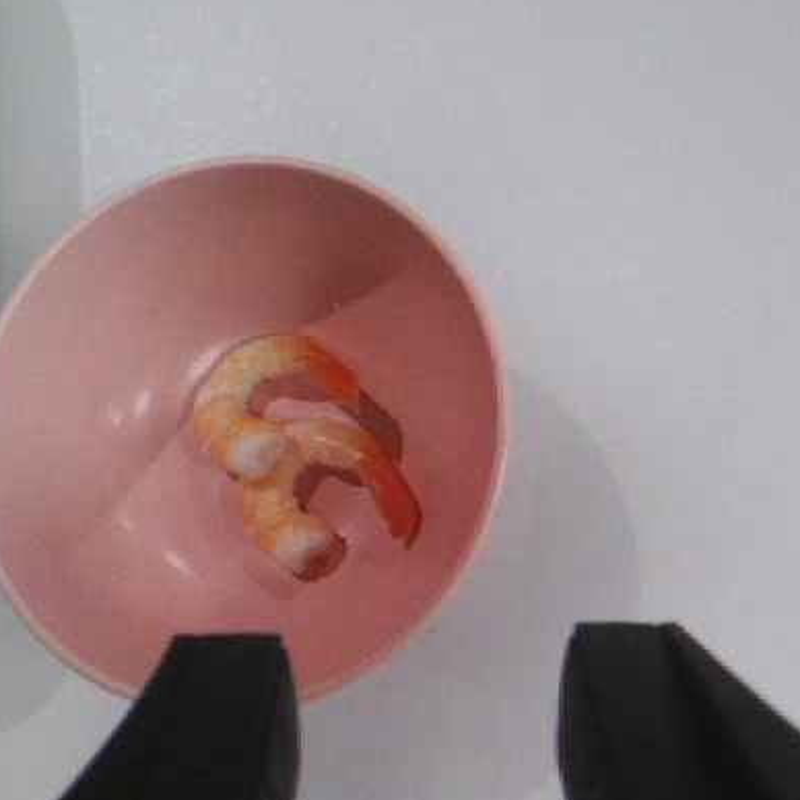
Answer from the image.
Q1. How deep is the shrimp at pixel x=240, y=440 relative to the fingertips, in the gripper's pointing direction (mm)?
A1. Roughly 158 millimetres ahead of the tips.

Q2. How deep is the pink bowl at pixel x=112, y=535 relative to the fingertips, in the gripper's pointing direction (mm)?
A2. Roughly 149 millimetres ahead of the tips.

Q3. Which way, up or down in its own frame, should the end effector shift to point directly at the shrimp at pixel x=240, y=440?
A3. For pointing at the shrimp at pixel x=240, y=440, the required vertical shift in the end effector's frame is down.

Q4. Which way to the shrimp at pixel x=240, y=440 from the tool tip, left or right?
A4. Going by the photo, left.

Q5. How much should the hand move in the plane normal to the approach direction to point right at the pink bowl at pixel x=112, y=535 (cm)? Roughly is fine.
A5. It's 8 centimetres left and 5 centimetres down in the gripper's frame.

